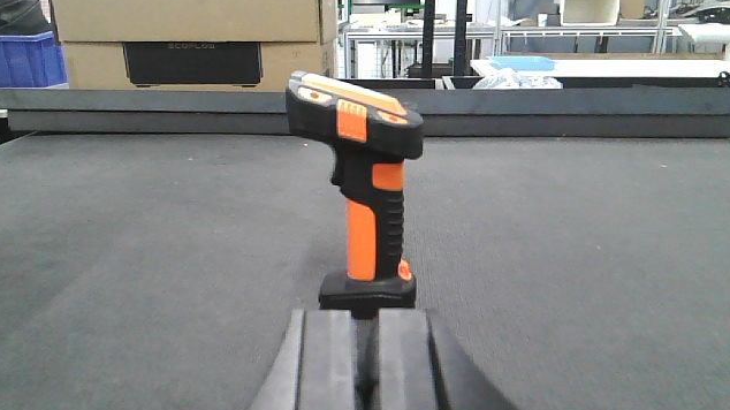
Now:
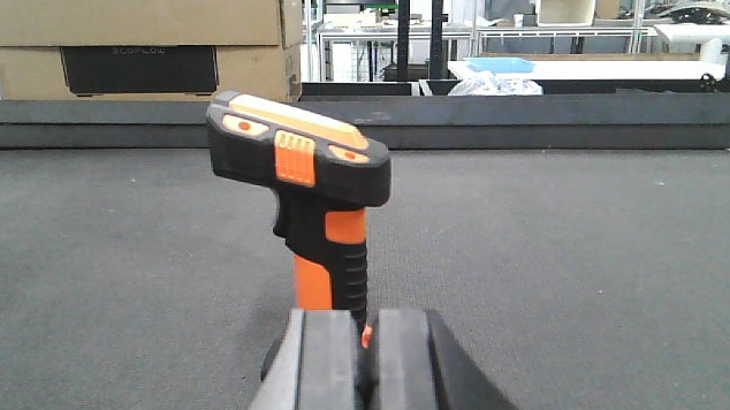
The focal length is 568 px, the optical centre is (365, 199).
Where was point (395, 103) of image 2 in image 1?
[421, 94]
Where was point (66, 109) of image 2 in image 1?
[127, 98]
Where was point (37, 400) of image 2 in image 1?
[144, 312]
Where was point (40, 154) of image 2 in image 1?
[104, 138]
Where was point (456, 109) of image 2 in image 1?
[478, 100]
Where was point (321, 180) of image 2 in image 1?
[371, 137]
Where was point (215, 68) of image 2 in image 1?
[260, 62]
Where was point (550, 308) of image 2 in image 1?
[554, 258]
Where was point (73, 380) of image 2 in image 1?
[169, 300]
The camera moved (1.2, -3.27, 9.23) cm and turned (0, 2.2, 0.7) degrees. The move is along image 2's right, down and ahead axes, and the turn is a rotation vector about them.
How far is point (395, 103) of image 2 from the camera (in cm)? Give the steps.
Match in image 1: (421, 94)
Lens distortion: small
Corrected for the turn = (421, 94) rotated by (0, -2.2, -0.7) degrees = (398, 94)
Shift in y = 94 − 103 = -9 px, too small to triangulate
Depth ≈ 90.6 cm
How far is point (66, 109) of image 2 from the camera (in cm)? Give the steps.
Match in image 1: (127, 98)
Lens distortion: small
Corrected for the turn = (127, 98) rotated by (0, -2.2, -0.7) degrees = (100, 99)
Shift in x = 100 − 66 = 34 px
Pixels from centre = 100 − 365 = -265 px
Depth = (focal length × move right − pixels from centre × move ahead) / shift = (568 × 1.2 − (-265) × 9.23) / 34 = (681.6 − (-2445.95)) / 34 = 3127.55 / 34 = 92.0 cm
